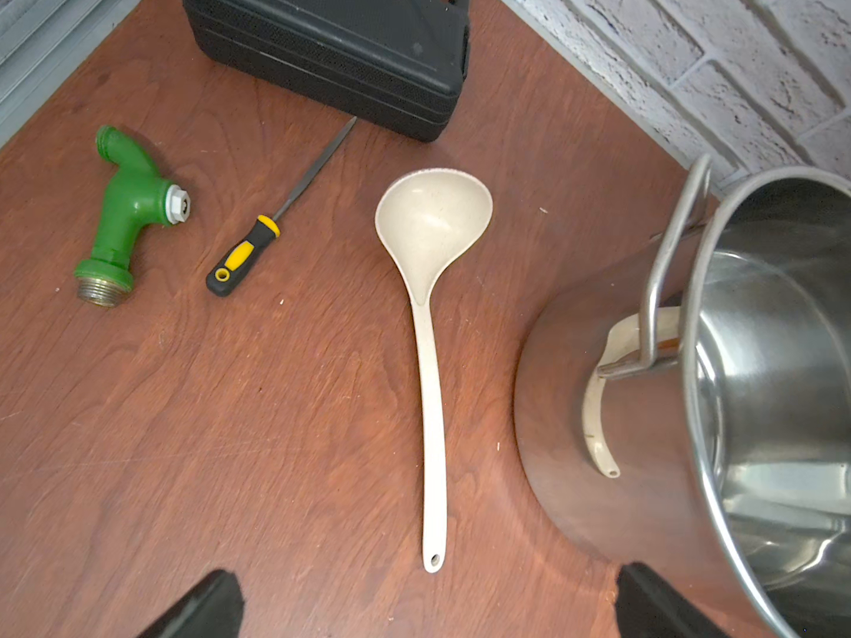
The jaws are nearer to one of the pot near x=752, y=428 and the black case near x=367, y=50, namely the black case.
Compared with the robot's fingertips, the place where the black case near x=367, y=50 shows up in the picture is higher.
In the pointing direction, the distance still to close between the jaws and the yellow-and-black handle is 19.8 centimeters.
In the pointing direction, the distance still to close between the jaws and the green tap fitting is 19.9 centimeters.
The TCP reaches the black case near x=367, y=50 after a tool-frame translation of 4.3 centimeters left, 13.8 centimeters up and 26.2 centimeters forward.
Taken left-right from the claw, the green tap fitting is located 18.0 centimeters left.
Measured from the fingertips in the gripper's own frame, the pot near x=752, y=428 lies 29.9 centimeters right, 13.6 centimeters down and 23.7 centimeters forward.
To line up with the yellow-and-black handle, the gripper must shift left.
